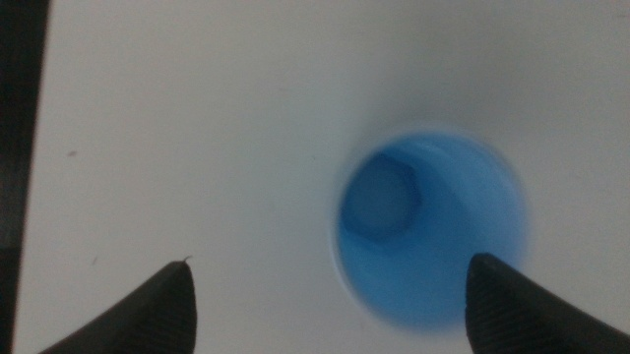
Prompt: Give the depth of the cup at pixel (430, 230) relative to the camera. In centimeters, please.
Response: 22.2 cm

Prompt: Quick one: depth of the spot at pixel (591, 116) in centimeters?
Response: 24.2 cm

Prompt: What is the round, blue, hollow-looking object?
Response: It looks like a blue cup seen from above, though it is blurry.

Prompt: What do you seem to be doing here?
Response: You seem to be reaching to pick something up from a pale surface, though the photo doesn't make the task certain.

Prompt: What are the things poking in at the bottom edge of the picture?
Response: They are the dark fingers of your own gripper.

